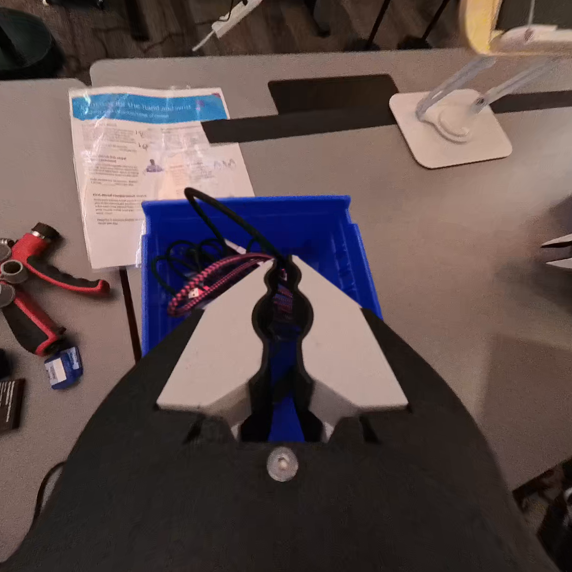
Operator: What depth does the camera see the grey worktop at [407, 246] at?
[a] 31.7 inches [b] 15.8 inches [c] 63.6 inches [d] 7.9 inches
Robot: [b]
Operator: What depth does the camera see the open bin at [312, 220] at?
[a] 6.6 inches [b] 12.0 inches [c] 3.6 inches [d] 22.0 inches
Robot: [b]
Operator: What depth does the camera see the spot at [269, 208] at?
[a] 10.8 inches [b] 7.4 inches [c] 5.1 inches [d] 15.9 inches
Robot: [a]
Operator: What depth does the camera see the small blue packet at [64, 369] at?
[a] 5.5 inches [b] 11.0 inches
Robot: [b]
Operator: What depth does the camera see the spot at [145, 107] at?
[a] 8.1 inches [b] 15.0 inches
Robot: [b]
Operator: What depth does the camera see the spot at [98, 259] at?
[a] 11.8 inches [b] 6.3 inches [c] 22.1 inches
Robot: [a]
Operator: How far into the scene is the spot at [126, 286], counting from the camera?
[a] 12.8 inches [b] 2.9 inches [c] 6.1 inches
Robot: [a]
